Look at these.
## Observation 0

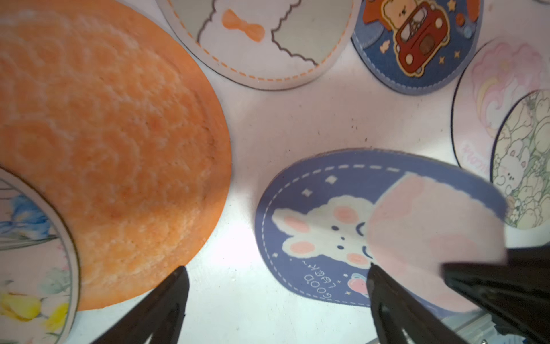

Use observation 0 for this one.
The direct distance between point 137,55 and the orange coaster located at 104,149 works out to 7.0 cm.
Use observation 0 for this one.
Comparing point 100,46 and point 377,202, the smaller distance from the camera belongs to point 377,202.
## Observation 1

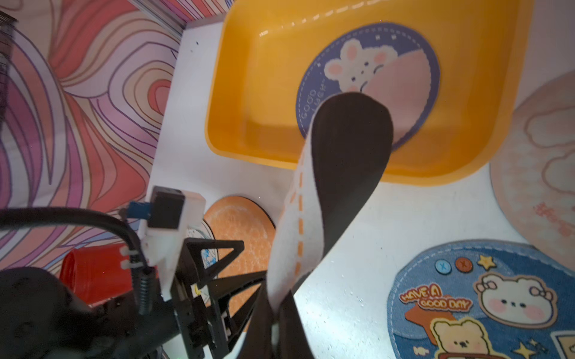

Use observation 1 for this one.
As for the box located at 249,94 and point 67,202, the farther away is point 67,202.
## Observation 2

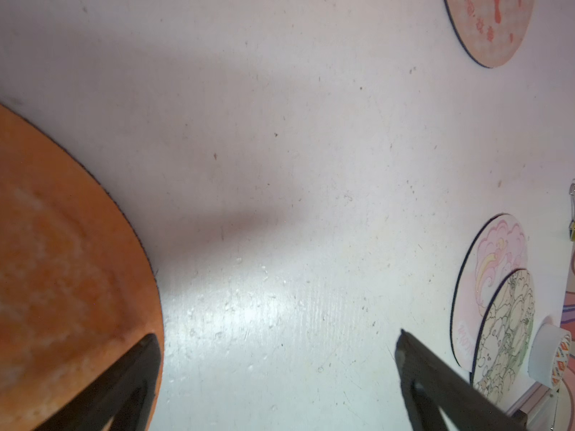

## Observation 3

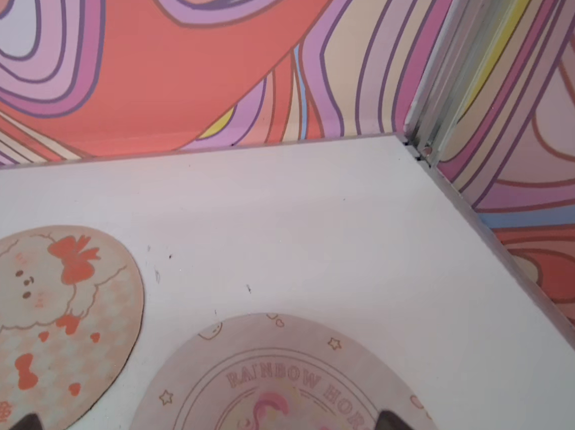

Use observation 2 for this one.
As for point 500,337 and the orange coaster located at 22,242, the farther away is point 500,337.
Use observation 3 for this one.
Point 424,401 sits 22.1 cm from the camera.
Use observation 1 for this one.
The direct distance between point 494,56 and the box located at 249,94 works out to 32.7 cm.
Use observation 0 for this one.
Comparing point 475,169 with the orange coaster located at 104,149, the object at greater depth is point 475,169.
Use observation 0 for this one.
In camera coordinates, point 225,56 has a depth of 16.0 cm.
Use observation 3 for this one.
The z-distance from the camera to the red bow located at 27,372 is 18.2 cm.
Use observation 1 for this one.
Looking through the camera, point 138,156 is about 57.8 cm away.
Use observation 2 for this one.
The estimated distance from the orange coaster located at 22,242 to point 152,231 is 4.2 cm.
